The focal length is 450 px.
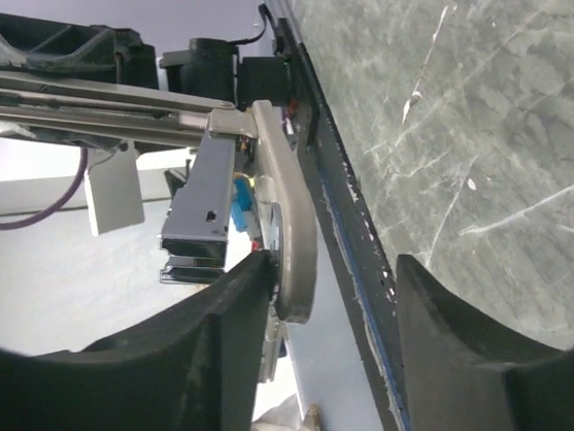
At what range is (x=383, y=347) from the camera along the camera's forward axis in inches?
15.24

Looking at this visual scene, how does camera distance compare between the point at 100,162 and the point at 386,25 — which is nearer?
the point at 386,25

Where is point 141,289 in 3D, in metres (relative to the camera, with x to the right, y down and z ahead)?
(-0.937, 0.482, 3.108)

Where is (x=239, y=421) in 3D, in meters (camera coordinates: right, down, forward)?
(-0.011, 0.048, 0.108)

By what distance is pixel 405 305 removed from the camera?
0.120 metres

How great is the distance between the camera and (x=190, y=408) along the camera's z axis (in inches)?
3.00

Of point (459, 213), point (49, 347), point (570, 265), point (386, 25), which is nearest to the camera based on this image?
point (570, 265)

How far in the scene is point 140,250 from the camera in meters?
3.210

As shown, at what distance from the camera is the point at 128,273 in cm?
314.1

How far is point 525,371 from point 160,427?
0.050 m

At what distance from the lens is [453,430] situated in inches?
2.54

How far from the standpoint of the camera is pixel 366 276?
1.349ft

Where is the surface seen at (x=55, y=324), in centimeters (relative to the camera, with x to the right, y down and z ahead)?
(-140.4, 66.5, 297.1)

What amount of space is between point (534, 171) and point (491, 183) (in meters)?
0.032

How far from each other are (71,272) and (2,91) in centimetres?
316.0

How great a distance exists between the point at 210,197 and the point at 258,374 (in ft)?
0.212

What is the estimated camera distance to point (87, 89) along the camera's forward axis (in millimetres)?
250

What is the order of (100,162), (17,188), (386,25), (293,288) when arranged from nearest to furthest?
(293,288) → (386,25) → (100,162) → (17,188)

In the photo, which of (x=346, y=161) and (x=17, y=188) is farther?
(x=17, y=188)

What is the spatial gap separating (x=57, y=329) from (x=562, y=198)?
10.641 feet

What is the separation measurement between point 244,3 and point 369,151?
545mm

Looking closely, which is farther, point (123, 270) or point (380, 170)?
point (123, 270)

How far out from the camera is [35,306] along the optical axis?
3003 millimetres
